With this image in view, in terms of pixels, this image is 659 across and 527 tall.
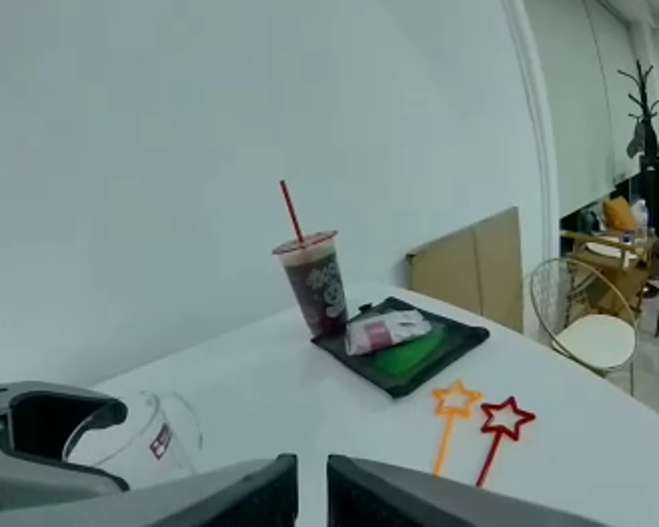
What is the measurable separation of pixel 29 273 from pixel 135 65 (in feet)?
1.557

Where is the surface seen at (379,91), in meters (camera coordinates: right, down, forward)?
(0.137, -0.463, 0.775)

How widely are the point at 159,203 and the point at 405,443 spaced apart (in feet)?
1.978

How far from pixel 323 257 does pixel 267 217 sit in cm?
33.0

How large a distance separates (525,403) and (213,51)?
0.794 metres

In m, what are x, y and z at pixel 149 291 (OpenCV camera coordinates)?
(-0.379, 0.051, 0.572)

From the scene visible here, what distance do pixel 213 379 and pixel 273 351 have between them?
0.314 feet

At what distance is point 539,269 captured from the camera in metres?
1.250

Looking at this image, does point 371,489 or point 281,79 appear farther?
point 281,79

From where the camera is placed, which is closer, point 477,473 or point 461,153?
point 477,473

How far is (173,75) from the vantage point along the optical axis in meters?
0.544

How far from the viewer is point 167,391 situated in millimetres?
381

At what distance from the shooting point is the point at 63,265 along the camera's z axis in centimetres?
48.2

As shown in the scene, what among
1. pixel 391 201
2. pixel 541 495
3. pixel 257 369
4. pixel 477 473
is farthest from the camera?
pixel 391 201

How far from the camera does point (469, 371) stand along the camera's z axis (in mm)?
275

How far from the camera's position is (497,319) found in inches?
43.63

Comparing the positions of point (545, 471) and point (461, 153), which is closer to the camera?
point (545, 471)

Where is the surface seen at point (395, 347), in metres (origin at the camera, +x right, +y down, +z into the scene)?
(0.074, 0.091, 0.321)

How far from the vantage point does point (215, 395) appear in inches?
13.50

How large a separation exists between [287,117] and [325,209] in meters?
0.233

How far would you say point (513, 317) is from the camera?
46.33 inches

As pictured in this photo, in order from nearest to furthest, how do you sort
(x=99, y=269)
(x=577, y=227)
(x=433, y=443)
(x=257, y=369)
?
(x=433, y=443) < (x=257, y=369) < (x=99, y=269) < (x=577, y=227)

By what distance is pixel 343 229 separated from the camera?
2.545 feet
